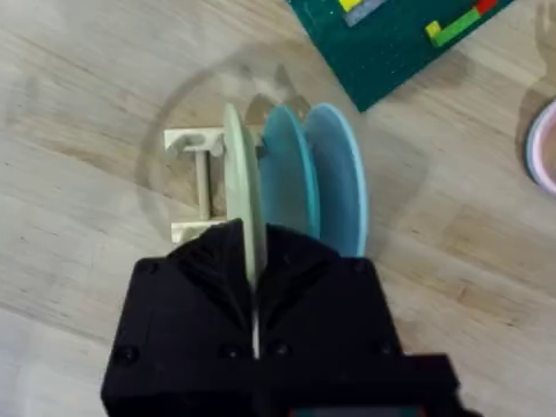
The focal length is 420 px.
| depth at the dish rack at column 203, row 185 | 0.304 m |
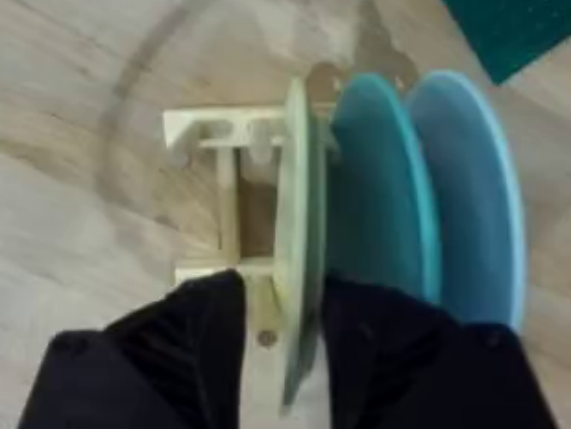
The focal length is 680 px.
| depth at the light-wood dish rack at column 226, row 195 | 0.288 m |
